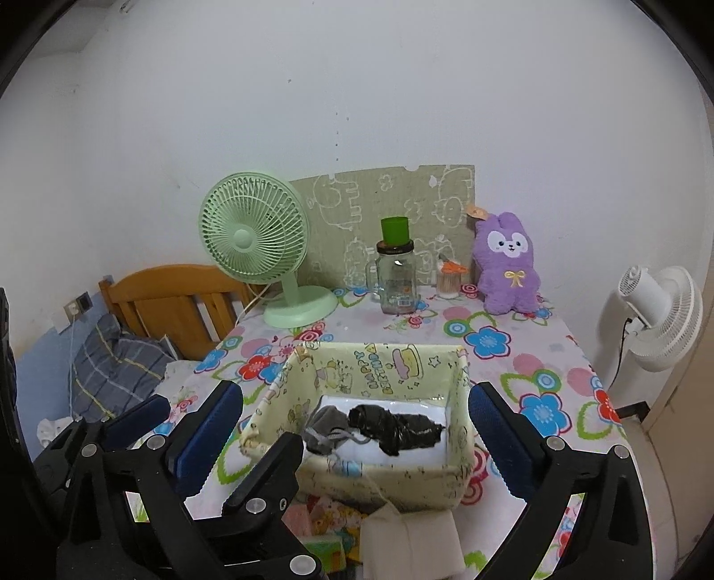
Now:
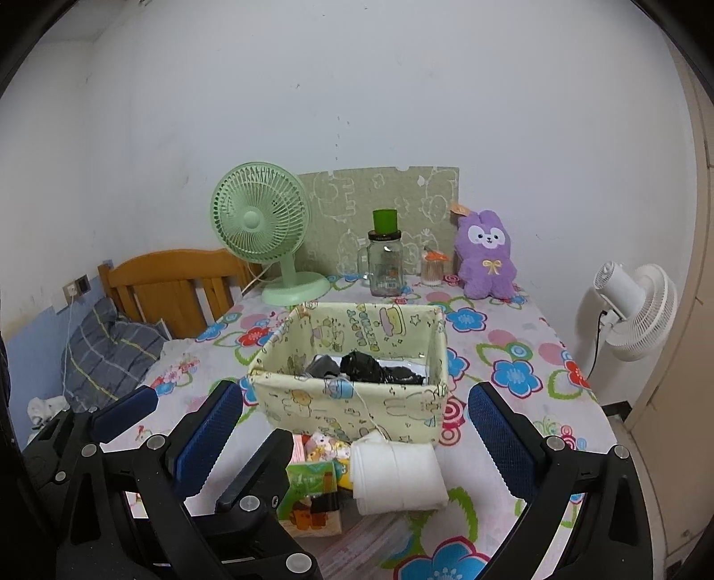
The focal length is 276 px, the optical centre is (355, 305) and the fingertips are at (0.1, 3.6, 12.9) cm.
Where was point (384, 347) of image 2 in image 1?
[398, 390]
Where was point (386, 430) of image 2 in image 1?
[400, 501]
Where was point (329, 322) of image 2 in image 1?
[335, 364]
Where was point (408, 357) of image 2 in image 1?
[425, 399]
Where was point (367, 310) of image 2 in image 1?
[378, 351]
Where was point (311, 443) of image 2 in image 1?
[318, 509]
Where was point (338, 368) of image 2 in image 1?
[347, 420]
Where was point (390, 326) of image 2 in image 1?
[405, 369]
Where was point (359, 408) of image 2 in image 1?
[370, 484]
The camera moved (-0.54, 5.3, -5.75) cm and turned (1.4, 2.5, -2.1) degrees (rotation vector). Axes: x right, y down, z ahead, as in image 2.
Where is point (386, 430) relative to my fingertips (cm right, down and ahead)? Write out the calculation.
In image 1: (400, 501)
Lens distortion: too large to triangulate
Estimated depth ≈ 24.8 cm
Right of the camera ≈ 3.1 cm
Down from the camera ≈ 12.2 cm
From the fingertips = (right, down, depth) - fingertips = (3.1, 12.2, 24.8) - (0.1, 3.6, 12.9) = (3.0, 8.6, 11.9) cm
Would closing now pinch that exact spot? no
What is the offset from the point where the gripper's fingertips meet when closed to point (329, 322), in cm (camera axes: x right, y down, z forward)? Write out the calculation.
In image 1: (335, 364)
Lens distortion: small
With the camera's turn undone = (335, 364) rotated by (-1.4, -2.5, 2.1) degrees = (320, 370)
Parallax in y = 370 - 322 = 48 px
Pixels from centre = 370 - 305 = 65 px
Depth = (focal length * move down - pixels from centre * move ahead) / parallax = (276 * 5.3 - 65 * (-5.75)) / 48 = (1462.8 - (-373.75)) / 48 = 1836.55 / 48 = 38.3 cm
Right of the camera = (x - centre x) * depth / focal length = (329 - 355) * 38.3 / 276 = -3.6 cm
Down from the camera = (y - centre y) * depth / focal length = (322 - 305) * 38.3 / 276 = 2.4 cm
From the fingertips = (right, down, depth) - fingertips = (-3.6, 2.4, 38.3) - (0.1, 3.6, 12.9) = (-3.7, -1.2, 25.4) cm
Would closing now pinch that exact spot? no
